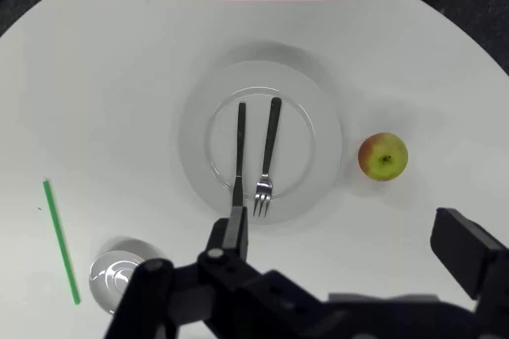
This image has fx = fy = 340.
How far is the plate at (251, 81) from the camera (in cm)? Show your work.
Real span ≈ 25.8 cm
Edge pixels: (178, 141), (342, 141)
Span in pixels = 342 - 178 = 164 px
Depth = focal length · real span / span in pixels = 340 · 25.8 / 164 = 53.5 cm
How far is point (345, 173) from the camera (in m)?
0.53
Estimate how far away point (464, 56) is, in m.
0.47
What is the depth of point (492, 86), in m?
0.47
